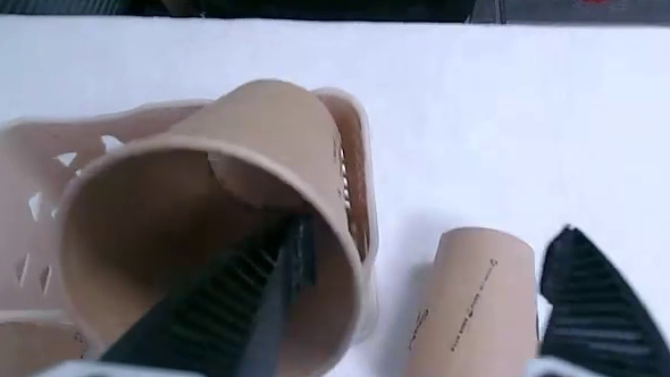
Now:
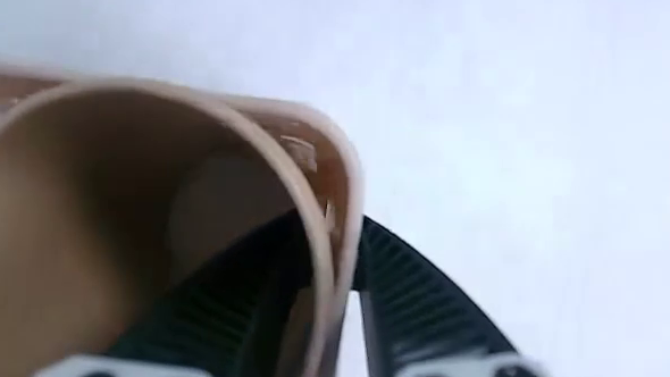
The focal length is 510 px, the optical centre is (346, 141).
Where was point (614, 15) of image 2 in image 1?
[562, 61]
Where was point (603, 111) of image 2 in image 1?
[568, 137]
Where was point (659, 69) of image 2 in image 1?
[608, 96]
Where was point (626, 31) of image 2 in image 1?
[574, 71]
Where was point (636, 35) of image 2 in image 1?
[583, 73]
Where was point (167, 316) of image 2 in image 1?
on the gripper
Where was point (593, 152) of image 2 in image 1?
[567, 171]
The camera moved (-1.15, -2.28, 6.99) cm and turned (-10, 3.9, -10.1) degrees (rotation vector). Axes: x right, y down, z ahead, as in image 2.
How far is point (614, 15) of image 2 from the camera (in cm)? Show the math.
Same point in image 1: (562, 61)
Lens distortion: small
Without the rotation = (562, 61) rotated by (10, -3.9, 10.1) degrees = (548, 8)
Disparity in x = 548 - 614 = -66 px
Pixels from centre = 548 - 346 = 202 px
Depth = (focal length * move right - pixels from centre * move ahead) / disparity = (510 * (-1.15) - 202 * 6.99) / (-66) = (-586.5 - 1411.98) / (-66) = -1998.48 / (-66) = 30.3 cm
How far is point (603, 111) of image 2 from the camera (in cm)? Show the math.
Same point in image 1: (568, 137)
Lens distortion: small
Without the rotation = (568, 137) rotated by (10, -3.9, 10.1) degrees = (535, 84)
Disparity in x = 535 - 603 = -68 px
Pixels from centre = 535 - 346 = 189 px
Depth = (focal length * move right - pixels from centre * move ahead) / disparity = (510 * (-1.15) - 189 * 6.99) / (-68) = (-586.5 - 1321.11) / (-68) = -1907.61 / (-68) = 28.1 cm
